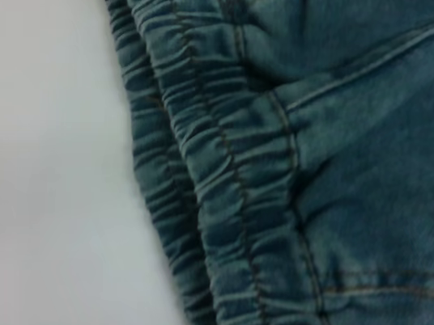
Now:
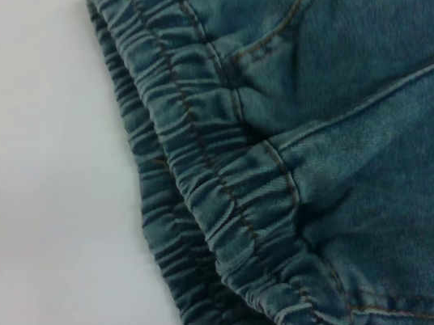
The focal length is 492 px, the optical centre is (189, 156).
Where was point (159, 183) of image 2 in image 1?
[152, 123]
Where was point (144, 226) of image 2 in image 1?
[136, 169]
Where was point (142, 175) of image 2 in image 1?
[134, 114]
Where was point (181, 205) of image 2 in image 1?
[175, 147]
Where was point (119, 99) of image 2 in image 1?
[114, 32]
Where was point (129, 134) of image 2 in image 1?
[123, 69]
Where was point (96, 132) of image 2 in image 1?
[88, 65]
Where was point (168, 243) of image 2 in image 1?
[160, 186]
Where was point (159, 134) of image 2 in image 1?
[155, 68]
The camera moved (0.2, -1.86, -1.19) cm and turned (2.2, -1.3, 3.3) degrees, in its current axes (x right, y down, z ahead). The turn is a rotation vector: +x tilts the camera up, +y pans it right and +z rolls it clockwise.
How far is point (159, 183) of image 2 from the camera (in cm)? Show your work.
Same point in image 1: (152, 123)
Lens distortion: small
With the camera's turn undone = (152, 123) rotated by (-2.2, 1.3, -3.3) degrees = (162, 144)
Disparity in y = 144 − 183 = -39 px
Pixels from centre = 144 − 156 = -12 px
Depth = (focal length × move down − pixels from centre × move ahead) ÷ disparity = (492 × (-1.86) − (-12) × (-1.19)) ÷ (-39) = (-915.12 − 14.28) ÷ (-39) = -929.4 ÷ (-39) = 23.8 cm
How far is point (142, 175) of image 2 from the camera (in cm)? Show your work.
Same point in image 1: (134, 114)
Lens distortion: small
With the camera's turn undone = (134, 114) rotated by (-2.2, 1.3, -3.3) degrees = (144, 136)
Disparity in y = 136 − 175 = -39 px
Pixels from centre = 136 − 156 = -20 px
Depth = (focal length × move down − pixels from centre × move ahead) ÷ disparity = (492 × (-1.86) − (-20) × (-1.19)) ÷ (-39) = (-915.12 − 23.8) ÷ (-39) = -938.92 ÷ (-39) = 24.1 cm
